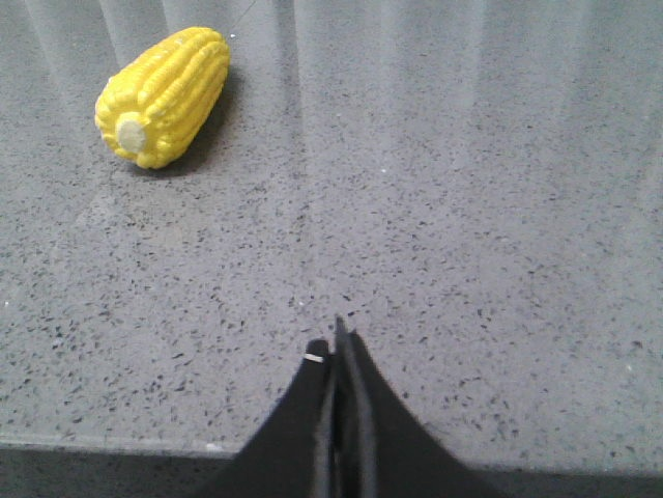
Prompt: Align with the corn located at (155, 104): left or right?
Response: Left

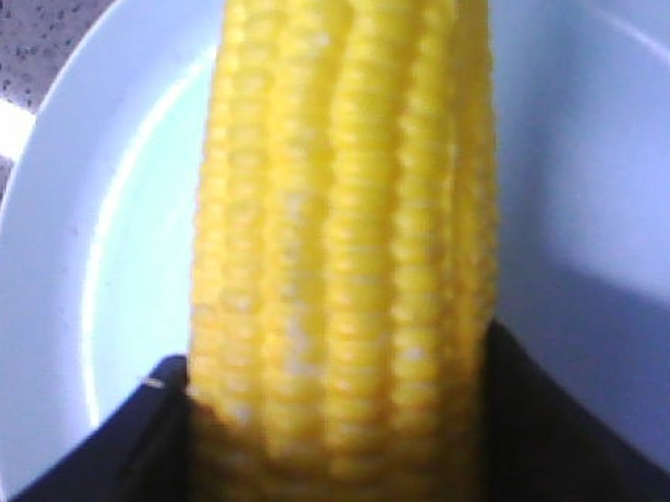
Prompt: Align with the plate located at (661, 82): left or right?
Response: Right

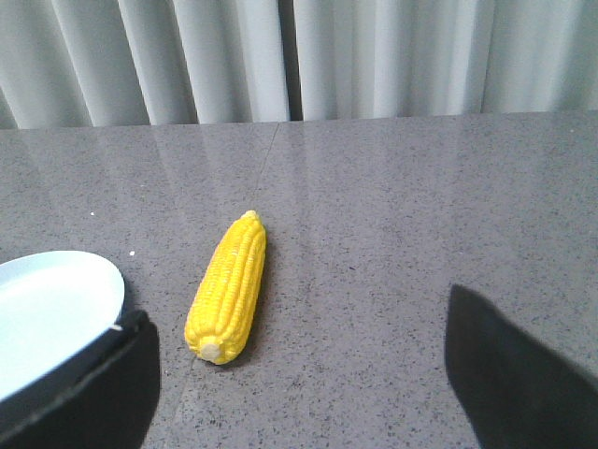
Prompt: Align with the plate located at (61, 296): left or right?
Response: Left

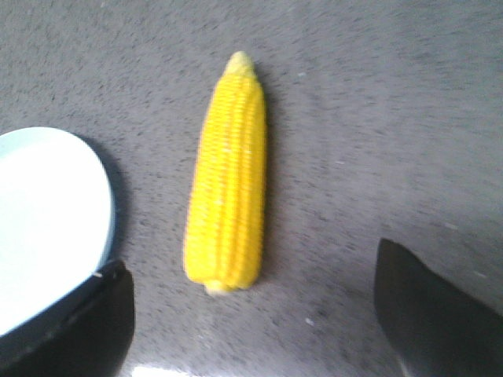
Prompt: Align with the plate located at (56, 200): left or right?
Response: Left

